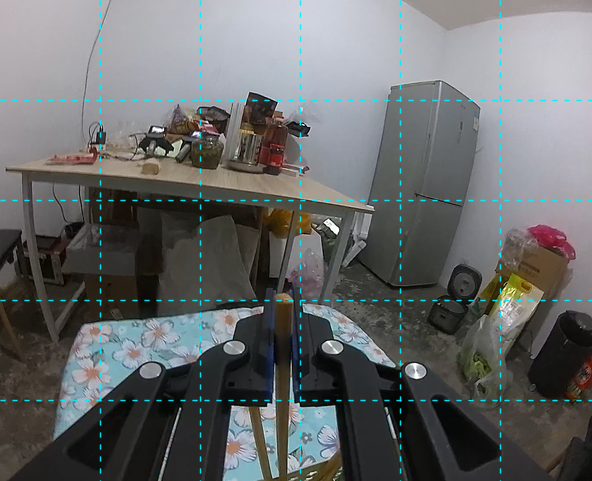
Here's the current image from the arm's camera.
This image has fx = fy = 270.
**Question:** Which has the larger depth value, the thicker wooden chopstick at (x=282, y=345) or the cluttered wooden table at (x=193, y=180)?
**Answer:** cluttered wooden table

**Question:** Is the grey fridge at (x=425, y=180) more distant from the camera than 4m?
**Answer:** No.

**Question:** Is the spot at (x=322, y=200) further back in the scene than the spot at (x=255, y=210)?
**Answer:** No.

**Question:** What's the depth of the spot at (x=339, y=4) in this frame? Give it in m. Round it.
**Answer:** 1.7

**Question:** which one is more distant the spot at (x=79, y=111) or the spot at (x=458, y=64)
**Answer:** spot at (x=458, y=64)

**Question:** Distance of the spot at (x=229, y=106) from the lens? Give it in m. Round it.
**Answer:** 1.8

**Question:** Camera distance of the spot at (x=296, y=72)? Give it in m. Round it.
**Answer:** 1.8

